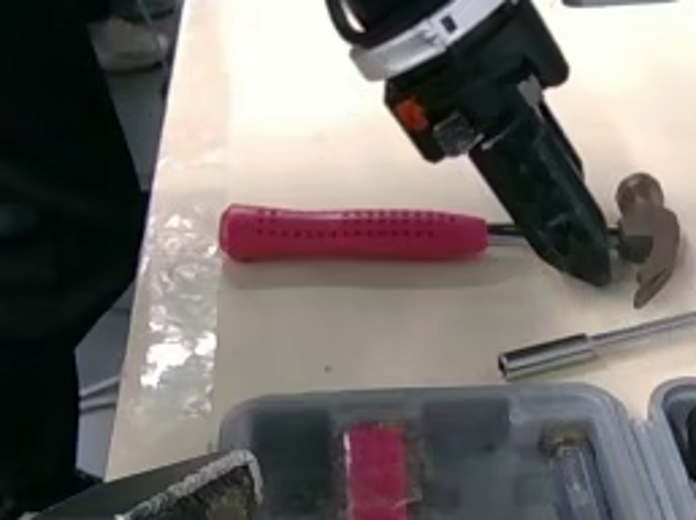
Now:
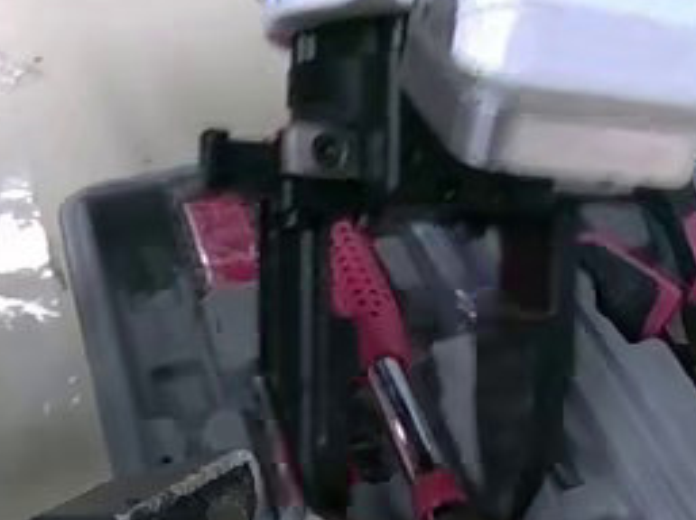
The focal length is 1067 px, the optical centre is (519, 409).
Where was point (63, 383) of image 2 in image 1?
out of view
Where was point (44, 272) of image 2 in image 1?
hidden
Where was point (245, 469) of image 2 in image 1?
on the gripper
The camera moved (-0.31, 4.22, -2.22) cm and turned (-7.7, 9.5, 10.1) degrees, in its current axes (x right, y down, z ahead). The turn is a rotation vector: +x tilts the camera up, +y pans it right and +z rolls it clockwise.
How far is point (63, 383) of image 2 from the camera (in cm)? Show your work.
In image 1: out of view, so can't triangulate
Depth ≈ 29.8 cm
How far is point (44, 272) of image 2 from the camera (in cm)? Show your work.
In image 1: hidden, so can't triangulate
Depth ≈ 33.1 cm
